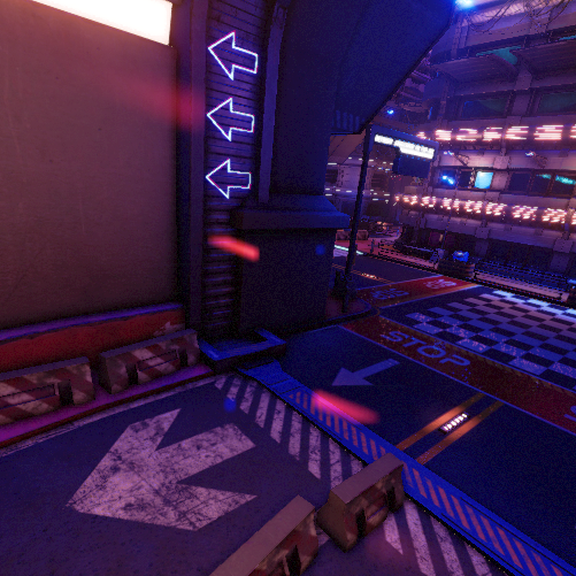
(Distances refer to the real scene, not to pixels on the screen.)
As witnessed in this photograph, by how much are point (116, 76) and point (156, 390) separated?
23.3ft

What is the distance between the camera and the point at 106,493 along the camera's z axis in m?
5.69

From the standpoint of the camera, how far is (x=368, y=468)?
226 inches

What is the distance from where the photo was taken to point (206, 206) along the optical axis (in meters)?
10.1

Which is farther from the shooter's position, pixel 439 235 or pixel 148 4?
pixel 439 235

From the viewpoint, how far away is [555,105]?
24.2 metres

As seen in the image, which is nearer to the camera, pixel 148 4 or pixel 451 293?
pixel 148 4

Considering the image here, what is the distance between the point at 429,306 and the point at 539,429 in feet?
31.2

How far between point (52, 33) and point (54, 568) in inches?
364

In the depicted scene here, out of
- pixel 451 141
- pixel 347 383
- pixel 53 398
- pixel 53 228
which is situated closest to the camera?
pixel 53 398

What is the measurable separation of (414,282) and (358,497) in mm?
18874

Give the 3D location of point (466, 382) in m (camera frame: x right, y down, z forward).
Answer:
(5.21, 2.79, 10.68)

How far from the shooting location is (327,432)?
7.67 m

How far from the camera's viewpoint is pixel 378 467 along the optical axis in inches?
228

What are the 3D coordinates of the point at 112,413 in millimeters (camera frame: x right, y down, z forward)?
(-3800, 2721, 7682)

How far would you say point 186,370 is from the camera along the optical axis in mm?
9465

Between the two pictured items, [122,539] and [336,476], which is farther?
[336,476]

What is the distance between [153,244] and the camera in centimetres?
993

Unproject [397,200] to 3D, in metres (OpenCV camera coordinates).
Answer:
(9.44, -7.43, 32.76)

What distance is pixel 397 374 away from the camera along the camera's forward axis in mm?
10739

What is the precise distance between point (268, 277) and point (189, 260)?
2719 mm

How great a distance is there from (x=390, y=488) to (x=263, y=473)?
2221 millimetres

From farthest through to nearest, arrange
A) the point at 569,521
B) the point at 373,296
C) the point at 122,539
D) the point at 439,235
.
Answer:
the point at 439,235
the point at 373,296
the point at 569,521
the point at 122,539
